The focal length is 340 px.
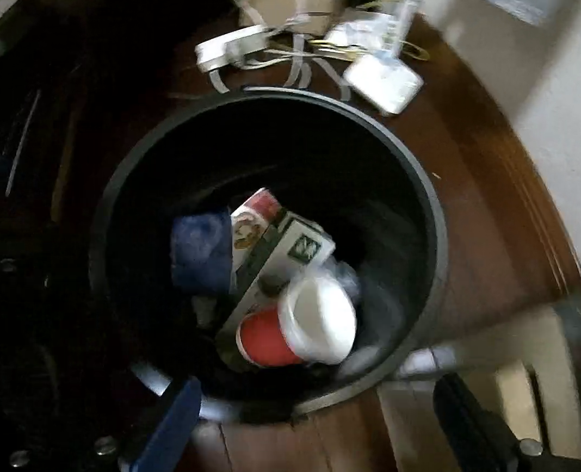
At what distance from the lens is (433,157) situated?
537 mm

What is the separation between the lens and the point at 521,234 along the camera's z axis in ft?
1.566

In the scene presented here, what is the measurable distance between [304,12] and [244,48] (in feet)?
0.526

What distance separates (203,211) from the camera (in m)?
0.338

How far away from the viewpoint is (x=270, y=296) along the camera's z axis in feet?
1.030

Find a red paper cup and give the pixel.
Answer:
(269, 341)

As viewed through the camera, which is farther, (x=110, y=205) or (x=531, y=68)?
(x=531, y=68)

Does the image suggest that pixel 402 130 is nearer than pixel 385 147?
No

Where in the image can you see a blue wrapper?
(201,252)

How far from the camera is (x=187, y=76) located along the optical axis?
609 millimetres

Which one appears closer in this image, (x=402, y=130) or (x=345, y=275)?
(x=345, y=275)

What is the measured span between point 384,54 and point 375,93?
114mm

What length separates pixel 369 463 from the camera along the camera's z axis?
342 millimetres

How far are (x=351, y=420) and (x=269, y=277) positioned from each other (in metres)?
0.221

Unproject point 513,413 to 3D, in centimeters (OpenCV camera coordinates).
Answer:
(11.0, 8.4, 12.0)

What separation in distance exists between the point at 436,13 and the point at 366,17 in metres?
0.167

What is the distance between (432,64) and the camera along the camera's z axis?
2.082 ft

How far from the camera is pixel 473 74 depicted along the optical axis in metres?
0.548

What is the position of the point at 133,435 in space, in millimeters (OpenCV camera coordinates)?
(-45, 53, 73)
